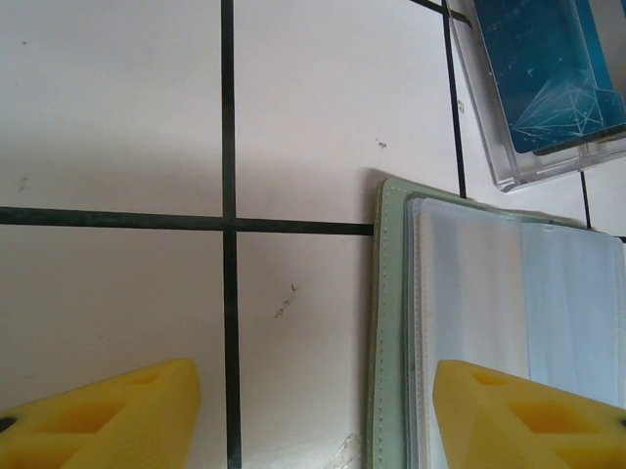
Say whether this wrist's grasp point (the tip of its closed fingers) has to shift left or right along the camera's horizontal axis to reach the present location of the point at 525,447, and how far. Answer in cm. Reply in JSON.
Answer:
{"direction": "right", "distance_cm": 3.0}

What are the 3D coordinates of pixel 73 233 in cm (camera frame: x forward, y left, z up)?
(9.1, 5.6, 0.1)

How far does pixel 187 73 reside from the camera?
4.32 inches

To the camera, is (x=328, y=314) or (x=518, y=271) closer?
(x=328, y=314)

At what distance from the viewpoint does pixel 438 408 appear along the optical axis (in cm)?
9.1

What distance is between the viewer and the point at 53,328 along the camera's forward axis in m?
0.09

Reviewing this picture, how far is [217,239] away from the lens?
108 mm

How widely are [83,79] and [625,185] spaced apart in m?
0.29

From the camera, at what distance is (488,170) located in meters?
0.17

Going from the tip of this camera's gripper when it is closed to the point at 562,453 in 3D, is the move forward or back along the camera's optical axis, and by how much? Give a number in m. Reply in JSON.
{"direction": "back", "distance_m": 0.038}

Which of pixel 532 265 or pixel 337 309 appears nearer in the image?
pixel 337 309

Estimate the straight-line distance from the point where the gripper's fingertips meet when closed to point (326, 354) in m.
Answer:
0.03

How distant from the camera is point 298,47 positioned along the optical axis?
130 mm

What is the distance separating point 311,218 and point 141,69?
6.4 centimetres

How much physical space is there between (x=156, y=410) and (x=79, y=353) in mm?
31

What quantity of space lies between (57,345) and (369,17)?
0.15 metres

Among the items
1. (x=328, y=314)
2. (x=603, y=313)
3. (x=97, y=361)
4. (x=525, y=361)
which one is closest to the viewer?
(x=97, y=361)

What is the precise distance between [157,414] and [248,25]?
11.2 cm

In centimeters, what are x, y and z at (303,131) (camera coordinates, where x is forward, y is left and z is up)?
(12.6, 0.2, 3.4)

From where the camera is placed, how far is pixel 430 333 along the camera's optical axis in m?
0.14

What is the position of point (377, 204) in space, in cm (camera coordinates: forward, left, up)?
(13.6, -2.3, 1.1)

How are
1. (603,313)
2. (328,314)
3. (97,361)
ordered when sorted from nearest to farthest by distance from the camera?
(97,361) → (328,314) → (603,313)

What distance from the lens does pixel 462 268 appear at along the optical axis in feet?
0.51

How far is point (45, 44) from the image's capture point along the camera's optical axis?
0.306 ft

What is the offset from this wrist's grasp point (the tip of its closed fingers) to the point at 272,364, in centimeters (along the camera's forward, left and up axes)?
(1.7, 1.3, -0.3)

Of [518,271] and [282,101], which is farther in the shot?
[518,271]
